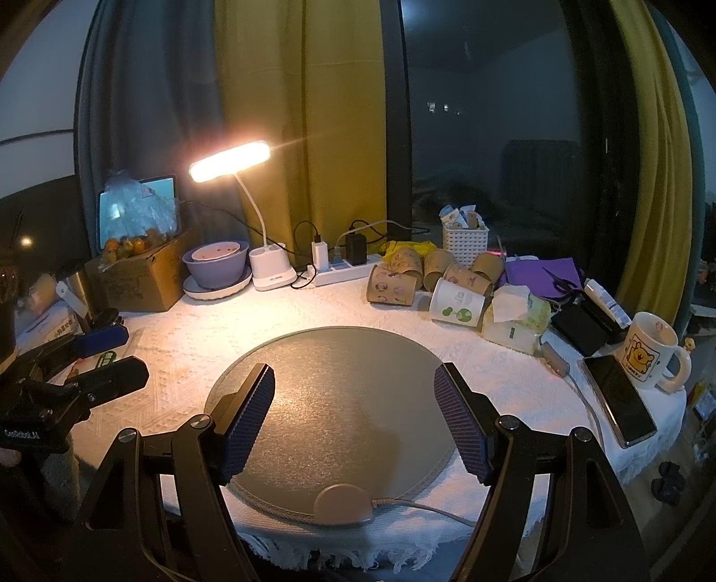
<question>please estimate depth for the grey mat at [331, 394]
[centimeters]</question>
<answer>It's roughly 32 cm from the lens.</answer>
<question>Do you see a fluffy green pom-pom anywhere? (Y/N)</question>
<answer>N</answer>
